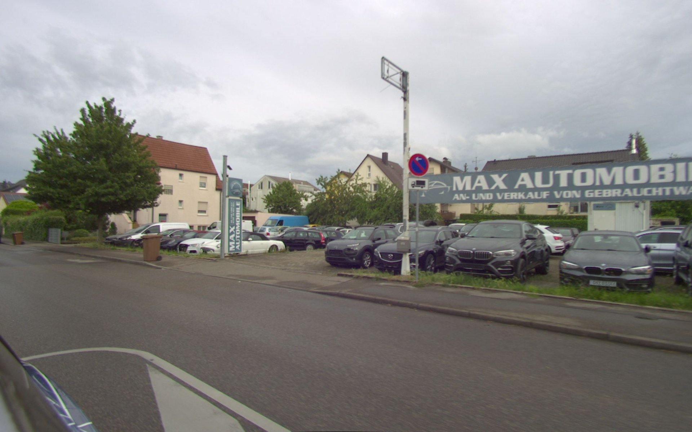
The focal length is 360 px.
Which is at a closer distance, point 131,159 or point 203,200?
point 131,159

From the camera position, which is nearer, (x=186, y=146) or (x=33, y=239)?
(x=33, y=239)

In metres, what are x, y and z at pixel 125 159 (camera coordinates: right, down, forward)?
(-12.98, -3.25, 21.72)

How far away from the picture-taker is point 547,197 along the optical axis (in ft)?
27.1

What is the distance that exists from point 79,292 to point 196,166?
36356 millimetres

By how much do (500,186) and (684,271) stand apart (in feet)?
17.0

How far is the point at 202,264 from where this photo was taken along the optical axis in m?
14.3

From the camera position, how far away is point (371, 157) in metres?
43.2

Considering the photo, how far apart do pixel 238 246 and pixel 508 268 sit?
1200cm

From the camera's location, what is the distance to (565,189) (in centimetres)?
804

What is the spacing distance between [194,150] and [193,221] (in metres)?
9.23

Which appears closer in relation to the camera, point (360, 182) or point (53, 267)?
point (53, 267)

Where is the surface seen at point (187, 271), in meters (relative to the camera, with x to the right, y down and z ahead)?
(-5.38, 1.96, 12.66)

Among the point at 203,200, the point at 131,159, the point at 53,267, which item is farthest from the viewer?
the point at 203,200

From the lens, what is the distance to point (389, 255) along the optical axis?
36.8ft

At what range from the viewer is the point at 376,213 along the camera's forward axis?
33658 mm

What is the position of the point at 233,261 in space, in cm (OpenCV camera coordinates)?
(-453, 192, 1525)

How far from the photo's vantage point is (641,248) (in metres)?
8.44

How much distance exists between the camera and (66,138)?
72.4 feet

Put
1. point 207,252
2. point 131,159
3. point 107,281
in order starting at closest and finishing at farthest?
point 107,281 < point 207,252 < point 131,159

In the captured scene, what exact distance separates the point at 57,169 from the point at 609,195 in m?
25.1

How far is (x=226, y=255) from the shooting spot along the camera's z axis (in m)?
16.3

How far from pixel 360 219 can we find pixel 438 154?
87.8ft
